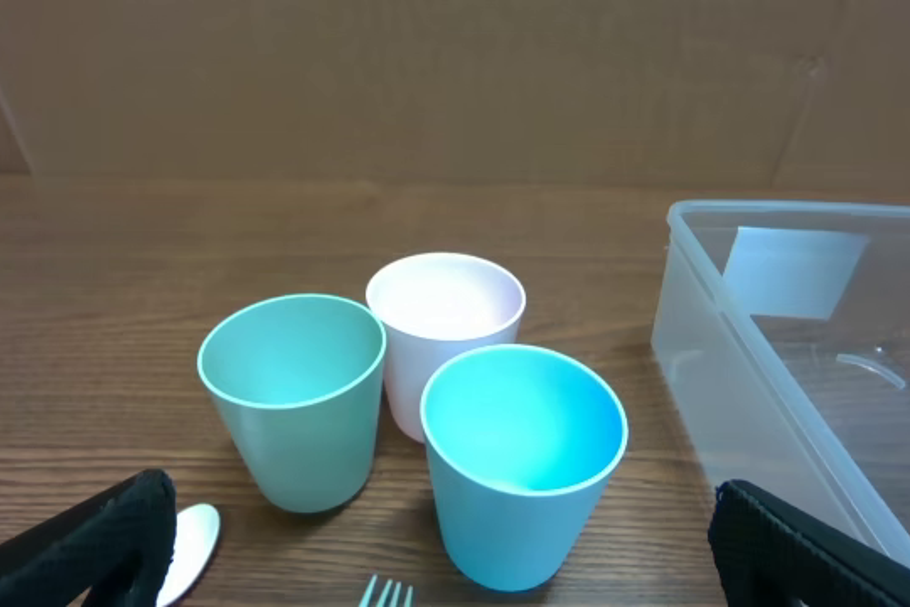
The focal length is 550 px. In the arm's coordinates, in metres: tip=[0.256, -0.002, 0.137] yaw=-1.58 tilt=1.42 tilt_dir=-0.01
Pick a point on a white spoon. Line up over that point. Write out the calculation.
White spoon: pixel (198, 520)
Going straight down, the gripper lands: below the image
Error right in the image ~ -0.110 m
Error up in the image ~ 0.090 m
Image right, in the arm's axes = (cos(yaw), sin(yaw)) = (cos(-1.58), sin(-1.58)) = (-0.009, -1.000)
Image up, in the arm's axes = (-sin(yaw), cos(yaw)) = (1.000, -0.009)
Move = error right * image right + error up * image up = -0.110 * (-0.009, -1.000) + 0.090 * (1.000, -0.009) = (0.091, 0.109) m
Goal = tip + move = (0.256, -0.002) + (0.091, 0.109) = (0.347, 0.107) m
Distance to move = sqrt(0.091**2 + 0.109**2) = 0.142 m
Lined up before the move (within 0.02 m)? 0.142 >= 0.02, so no
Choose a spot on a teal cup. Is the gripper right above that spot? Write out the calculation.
Teal cup: pixel (290, 354)
Going straight down, the gripper lands: below the image
Error right in the image ~ -0.076 m
Error up in the image ~ 0.152 m
Image right, in the arm's axes = (cos(yaw), sin(yaw)) = (cos(-1.58), sin(-1.58)) = (-0.009, -1.000)
Image up, in the arm's axes = (-sin(yaw), cos(yaw)) = (1.000, -0.009)
Move = error right * image right + error up * image up = -0.076 * (-0.009, -1.000) + 0.152 * (1.000, -0.009) = (0.153, 0.075) m
Goal = tip + move = (0.256, -0.002) + (0.153, 0.075) = (0.409, 0.073) m
Distance to move = sqrt(0.153**2 + 0.075**2) = 0.170 m
Lined up (within 0.02 m)? 0.170 >= 0.02, so no
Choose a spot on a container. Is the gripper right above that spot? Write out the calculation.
Container: pixel (819, 331)
Going straight down, the gripper lands: below the image
Error right in the image ~ 0.256 m
Error up in the image ~ 0.234 m
Image right, in the arm's axes = (cos(yaw), sin(yaw)) = (cos(-1.58), sin(-1.58)) = (-0.009, -1.000)
Image up, in the arm's axes = (-sin(yaw), cos(yaw)) = (1.000, -0.009)
Move = error right * image right + error up * image up = 0.256 * (-0.009, -1.000) + 0.234 * (1.000, -0.009) = (0.232, -0.258) m
Goal = tip + move = (0.256, -0.002) + (0.232, -0.258) = (0.488, -0.260) m
Distance to move = sqrt(0.232**2 + (-0.258)**2) = 0.347 m
Lined up (within 0.02 m)? 0.347 >= 0.02, so no
